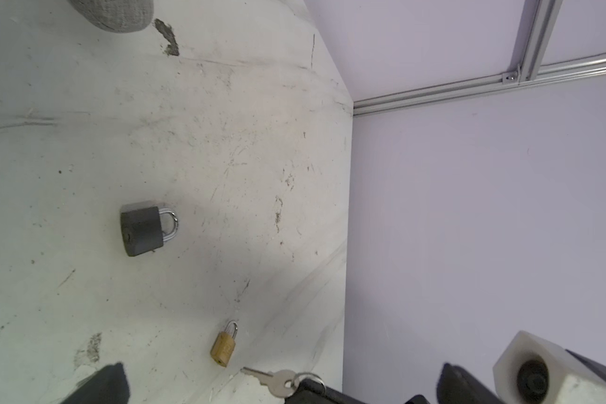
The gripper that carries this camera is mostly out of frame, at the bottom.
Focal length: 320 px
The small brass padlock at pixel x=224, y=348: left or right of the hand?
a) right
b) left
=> b
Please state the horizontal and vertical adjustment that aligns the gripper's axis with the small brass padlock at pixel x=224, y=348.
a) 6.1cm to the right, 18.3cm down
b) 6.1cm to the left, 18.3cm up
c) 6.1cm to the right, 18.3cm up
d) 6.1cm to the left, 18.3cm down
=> d
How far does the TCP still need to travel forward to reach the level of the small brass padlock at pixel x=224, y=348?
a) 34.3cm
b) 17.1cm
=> b
